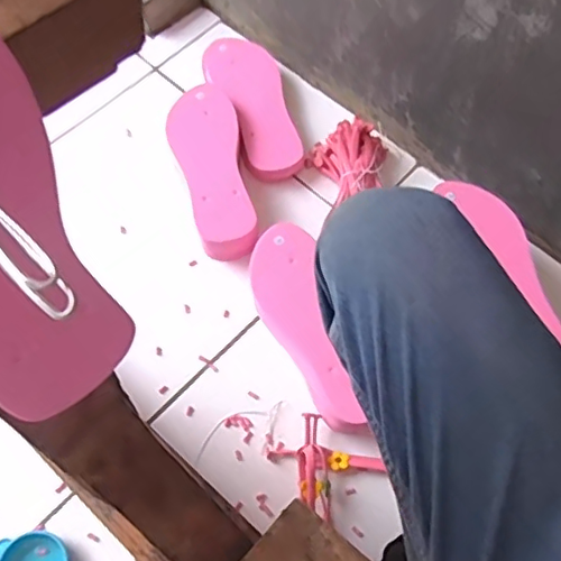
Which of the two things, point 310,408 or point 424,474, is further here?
point 310,408

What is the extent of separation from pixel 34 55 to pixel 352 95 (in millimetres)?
727

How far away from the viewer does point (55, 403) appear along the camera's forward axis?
325mm

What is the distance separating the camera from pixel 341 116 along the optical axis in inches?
36.03

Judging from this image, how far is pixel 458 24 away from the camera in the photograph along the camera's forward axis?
697 mm

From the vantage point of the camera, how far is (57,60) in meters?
0.228

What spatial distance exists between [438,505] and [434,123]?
1.792ft

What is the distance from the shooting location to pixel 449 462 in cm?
40.1

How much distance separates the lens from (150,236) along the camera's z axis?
826mm

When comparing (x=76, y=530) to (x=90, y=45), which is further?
(x=76, y=530)

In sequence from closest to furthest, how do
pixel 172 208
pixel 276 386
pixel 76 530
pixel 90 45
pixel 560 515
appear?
pixel 90 45, pixel 560 515, pixel 76 530, pixel 276 386, pixel 172 208

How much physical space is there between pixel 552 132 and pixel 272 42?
44.1 centimetres

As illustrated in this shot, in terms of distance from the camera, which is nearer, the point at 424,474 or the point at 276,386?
the point at 424,474

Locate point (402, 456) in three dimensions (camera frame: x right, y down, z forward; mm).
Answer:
(79, 114, 418)

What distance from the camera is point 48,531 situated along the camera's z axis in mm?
661

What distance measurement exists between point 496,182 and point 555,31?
0.722ft

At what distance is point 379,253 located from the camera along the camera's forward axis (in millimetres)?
412

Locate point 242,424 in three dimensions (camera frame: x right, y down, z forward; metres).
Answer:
(-0.042, 0.162, 0.720)

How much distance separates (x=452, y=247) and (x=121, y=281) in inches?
19.13

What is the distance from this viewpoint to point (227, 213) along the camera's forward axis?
782 millimetres

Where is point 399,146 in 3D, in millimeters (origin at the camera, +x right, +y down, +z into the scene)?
(165, -185, 889)

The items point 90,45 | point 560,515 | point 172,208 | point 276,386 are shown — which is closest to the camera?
point 90,45

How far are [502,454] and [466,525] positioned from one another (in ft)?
0.171
